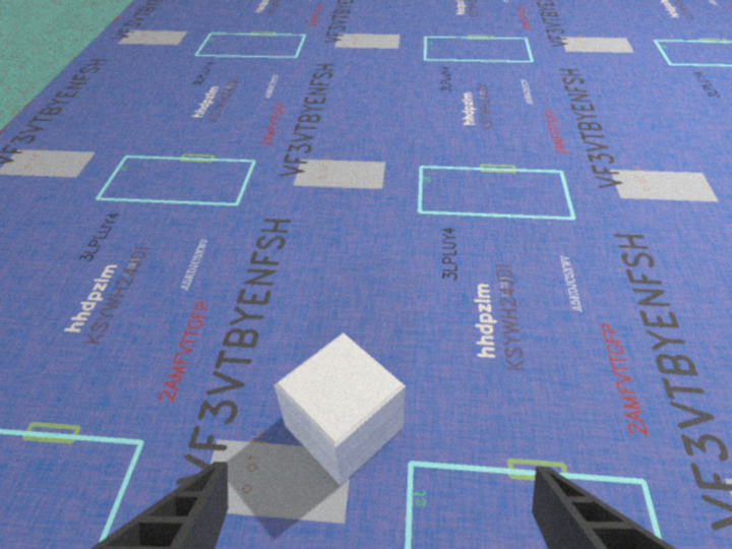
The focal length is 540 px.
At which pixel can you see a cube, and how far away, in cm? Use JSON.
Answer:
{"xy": [342, 407], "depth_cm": 18.7}

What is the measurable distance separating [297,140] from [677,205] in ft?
0.78

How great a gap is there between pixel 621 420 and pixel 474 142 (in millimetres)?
205

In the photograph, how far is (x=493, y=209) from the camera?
309mm

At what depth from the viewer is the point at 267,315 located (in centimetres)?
25.9

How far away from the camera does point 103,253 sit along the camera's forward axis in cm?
29.2

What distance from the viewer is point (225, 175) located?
33.8 cm

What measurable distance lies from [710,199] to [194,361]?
11.71 inches

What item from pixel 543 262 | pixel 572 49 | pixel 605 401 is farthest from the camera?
pixel 572 49

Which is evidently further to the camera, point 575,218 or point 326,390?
point 575,218

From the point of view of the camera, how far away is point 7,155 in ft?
1.18

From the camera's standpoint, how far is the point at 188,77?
0.43 meters

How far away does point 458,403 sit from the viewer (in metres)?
0.22

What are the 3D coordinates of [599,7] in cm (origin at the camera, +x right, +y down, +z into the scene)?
(22.1, -25.3, 50.9)

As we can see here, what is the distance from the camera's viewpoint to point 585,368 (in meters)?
0.23

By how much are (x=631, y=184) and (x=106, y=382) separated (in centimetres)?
30.5

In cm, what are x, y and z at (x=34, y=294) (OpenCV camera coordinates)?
(-16.9, 1.0, 27.2)

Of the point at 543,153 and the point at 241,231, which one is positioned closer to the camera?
the point at 241,231
